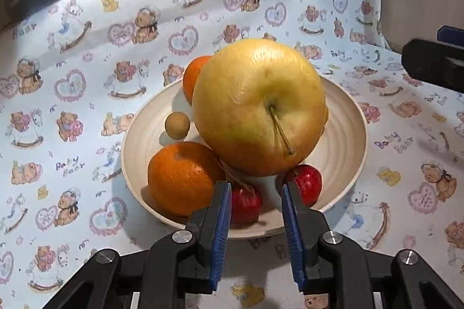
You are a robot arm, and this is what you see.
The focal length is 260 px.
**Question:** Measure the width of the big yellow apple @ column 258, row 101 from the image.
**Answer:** 8.4 cm wide.

